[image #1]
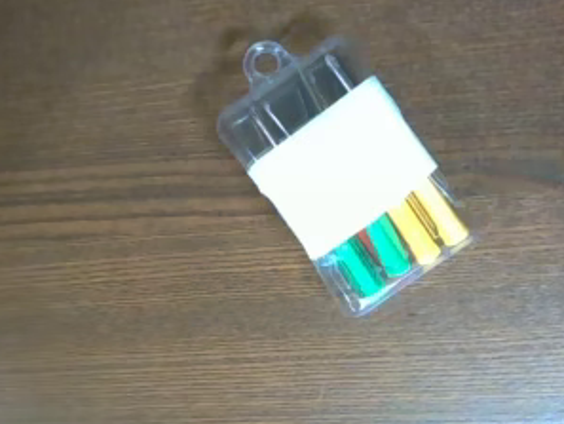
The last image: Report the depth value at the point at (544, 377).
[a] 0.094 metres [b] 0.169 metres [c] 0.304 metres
[c]

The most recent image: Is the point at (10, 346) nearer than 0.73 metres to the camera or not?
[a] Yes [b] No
[a]

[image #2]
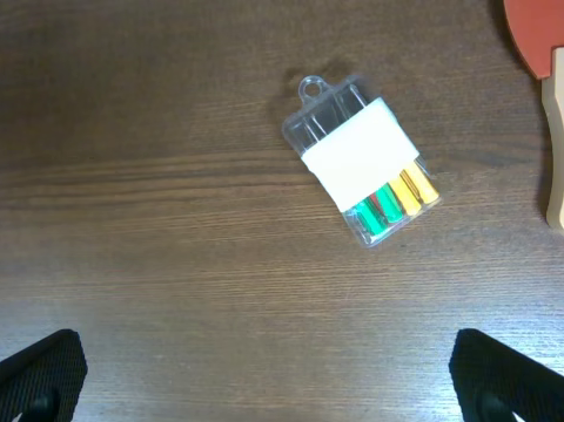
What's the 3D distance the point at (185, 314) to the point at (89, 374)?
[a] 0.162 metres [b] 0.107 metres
[b]

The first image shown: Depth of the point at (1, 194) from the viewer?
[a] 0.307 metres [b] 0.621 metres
[a]

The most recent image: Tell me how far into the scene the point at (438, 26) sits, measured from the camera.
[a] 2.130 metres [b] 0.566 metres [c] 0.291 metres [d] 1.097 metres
[c]

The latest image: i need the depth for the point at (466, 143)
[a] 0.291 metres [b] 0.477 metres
[a]

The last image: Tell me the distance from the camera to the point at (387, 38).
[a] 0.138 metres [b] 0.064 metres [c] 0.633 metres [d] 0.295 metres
[d]

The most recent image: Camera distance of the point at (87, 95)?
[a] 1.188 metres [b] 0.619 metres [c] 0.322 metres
[c]

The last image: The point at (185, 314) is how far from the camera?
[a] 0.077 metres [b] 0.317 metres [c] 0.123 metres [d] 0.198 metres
[b]

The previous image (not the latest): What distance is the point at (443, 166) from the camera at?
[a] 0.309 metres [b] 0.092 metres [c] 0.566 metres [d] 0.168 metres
[a]

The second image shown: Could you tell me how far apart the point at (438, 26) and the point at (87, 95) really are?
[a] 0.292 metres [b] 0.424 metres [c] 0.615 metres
[a]

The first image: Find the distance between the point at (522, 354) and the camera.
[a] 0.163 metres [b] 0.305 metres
[b]

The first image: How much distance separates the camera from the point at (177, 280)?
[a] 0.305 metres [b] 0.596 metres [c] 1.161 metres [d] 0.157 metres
[a]

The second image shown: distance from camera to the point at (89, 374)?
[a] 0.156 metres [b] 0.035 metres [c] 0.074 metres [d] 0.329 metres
[d]

